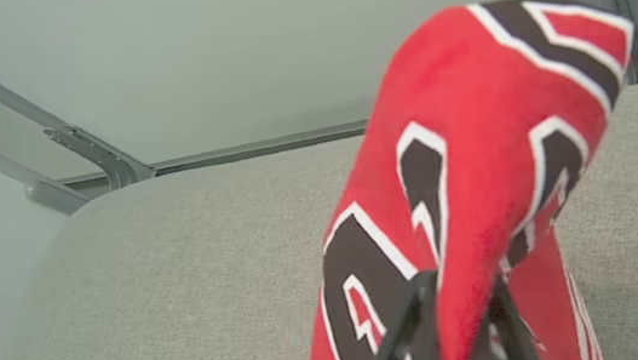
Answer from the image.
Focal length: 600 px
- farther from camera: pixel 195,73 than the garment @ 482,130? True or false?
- true
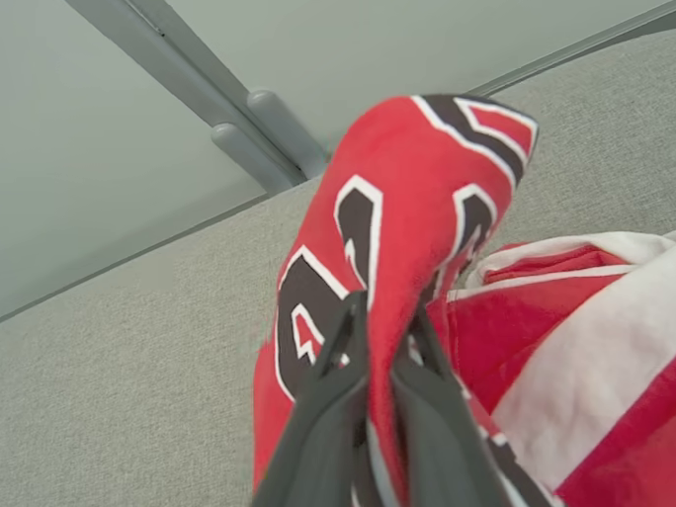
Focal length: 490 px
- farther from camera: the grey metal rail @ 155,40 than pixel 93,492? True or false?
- true
